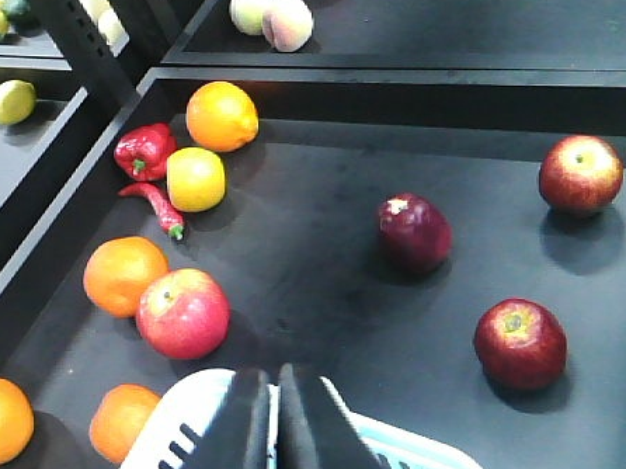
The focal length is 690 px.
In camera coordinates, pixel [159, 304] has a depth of 704 millimetres.
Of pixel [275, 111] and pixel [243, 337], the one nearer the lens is pixel [243, 337].
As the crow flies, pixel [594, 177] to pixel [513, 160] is 144 millimetres.
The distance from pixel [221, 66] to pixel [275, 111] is 105 millimetres.
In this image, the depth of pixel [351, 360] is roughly 697 millimetres.
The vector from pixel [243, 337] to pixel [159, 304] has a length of 106 millimetres.
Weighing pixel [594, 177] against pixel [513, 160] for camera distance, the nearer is pixel [594, 177].
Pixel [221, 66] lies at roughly 980 millimetres from the camera.
